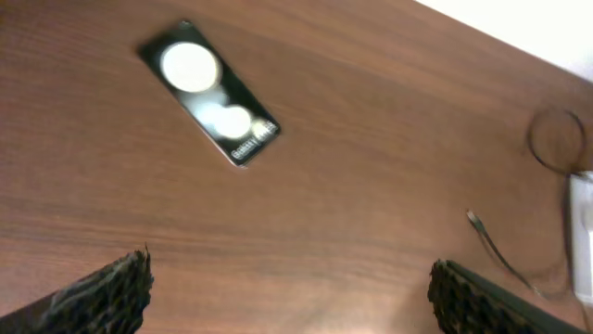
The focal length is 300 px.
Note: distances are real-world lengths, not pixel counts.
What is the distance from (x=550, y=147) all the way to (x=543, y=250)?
0.600 feet

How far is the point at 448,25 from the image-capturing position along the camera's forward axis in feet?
1.587

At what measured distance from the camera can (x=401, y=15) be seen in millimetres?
453

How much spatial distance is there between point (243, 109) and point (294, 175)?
0.314ft

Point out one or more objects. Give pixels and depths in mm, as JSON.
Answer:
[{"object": "small flat glossy black phone", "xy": [208, 93], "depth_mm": 332}]

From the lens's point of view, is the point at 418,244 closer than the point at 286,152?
No

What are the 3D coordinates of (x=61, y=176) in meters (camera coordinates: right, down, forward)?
(-0.221, 0.008, 0.279)

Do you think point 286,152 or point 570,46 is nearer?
point 286,152

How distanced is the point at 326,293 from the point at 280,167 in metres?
0.155

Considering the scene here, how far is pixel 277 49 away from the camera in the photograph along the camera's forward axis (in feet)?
1.230

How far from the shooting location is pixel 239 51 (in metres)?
0.358

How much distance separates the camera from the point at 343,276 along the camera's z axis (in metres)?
0.355

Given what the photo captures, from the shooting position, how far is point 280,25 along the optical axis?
1.253 ft

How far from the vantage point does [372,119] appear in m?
0.406

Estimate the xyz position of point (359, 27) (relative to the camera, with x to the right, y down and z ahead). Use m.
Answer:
(0.089, -0.198, 0.423)

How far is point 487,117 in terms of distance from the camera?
18.90 inches

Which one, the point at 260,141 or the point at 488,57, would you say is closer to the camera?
the point at 260,141

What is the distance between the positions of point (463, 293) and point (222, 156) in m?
0.285
